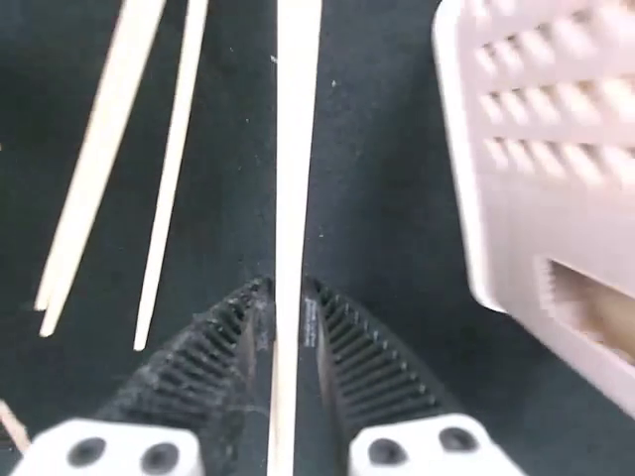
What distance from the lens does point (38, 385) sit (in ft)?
0.67

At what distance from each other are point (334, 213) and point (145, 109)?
0.09m

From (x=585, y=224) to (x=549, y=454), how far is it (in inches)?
6.71

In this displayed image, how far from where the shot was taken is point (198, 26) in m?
0.17

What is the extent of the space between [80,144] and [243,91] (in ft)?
0.22

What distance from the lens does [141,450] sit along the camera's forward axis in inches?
2.85

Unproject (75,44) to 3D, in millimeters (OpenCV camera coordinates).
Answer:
(-88, -71, 169)

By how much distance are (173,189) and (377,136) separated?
3.44 inches

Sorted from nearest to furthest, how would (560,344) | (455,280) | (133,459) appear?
(133,459) → (560,344) → (455,280)

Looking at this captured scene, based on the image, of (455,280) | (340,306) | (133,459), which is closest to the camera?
(133,459)

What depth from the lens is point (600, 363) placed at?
135 millimetres

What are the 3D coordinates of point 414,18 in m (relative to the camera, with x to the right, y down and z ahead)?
(0.040, -0.083, 0.174)

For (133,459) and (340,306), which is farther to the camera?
(340,306)

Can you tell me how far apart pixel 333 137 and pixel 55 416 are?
0.586ft

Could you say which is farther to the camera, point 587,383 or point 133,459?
point 587,383

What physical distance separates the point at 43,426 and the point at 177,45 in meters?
0.18

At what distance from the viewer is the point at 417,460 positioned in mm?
72

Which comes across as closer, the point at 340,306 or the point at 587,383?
the point at 340,306

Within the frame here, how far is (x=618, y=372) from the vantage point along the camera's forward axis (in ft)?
0.42

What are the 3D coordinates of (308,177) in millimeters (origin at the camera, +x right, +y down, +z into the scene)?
(-1, -24, 189)

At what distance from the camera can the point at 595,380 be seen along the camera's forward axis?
0.14 metres

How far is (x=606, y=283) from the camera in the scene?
0.400ft

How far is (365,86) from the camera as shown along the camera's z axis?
180 millimetres
